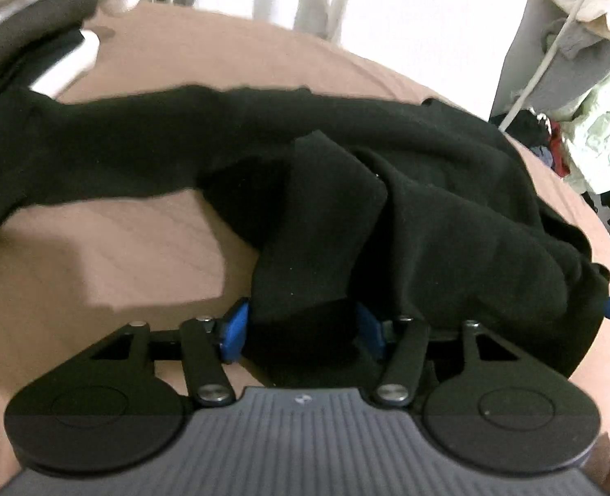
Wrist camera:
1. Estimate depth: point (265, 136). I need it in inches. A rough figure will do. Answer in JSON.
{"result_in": 8}
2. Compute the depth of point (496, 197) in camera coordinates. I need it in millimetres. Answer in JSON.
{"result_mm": 257}
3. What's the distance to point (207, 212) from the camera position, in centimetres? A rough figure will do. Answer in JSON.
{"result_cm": 20}
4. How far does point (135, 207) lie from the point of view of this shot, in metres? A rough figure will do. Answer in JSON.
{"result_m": 0.19}
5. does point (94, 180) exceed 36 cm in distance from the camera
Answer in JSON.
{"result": false}
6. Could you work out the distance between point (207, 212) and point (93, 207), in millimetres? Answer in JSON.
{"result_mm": 88}
